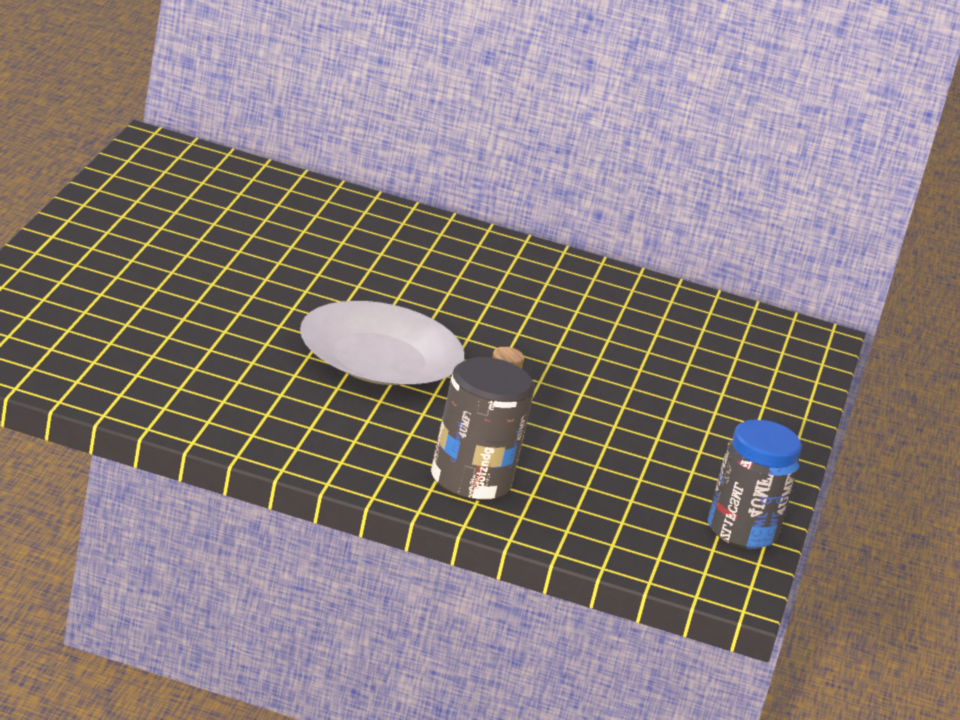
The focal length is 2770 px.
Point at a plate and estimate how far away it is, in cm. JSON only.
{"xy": [381, 342], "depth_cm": 268.5}
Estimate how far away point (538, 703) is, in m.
3.31
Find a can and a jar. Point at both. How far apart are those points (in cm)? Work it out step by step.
Can: pixel (482, 428), depth ≈ 242.9 cm
Jar: pixel (755, 484), depth ≈ 245.0 cm
Gap across the image ≈ 24.6 cm
Depth gap = 245.0 - 242.9 = 2.1 cm
Distance = sqrt(gap across the image^2 + depth gap^2) = sqrt(24.6^2 + 2.1^2) = 24.7 cm
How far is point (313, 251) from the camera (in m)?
2.84
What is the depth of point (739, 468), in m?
2.45
